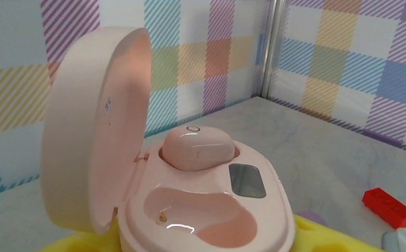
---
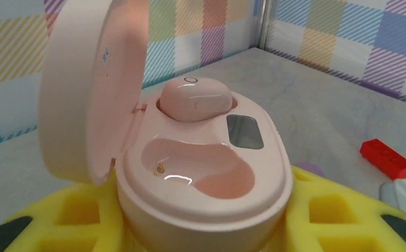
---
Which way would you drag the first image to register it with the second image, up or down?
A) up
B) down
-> A)
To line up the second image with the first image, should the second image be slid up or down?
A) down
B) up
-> A)
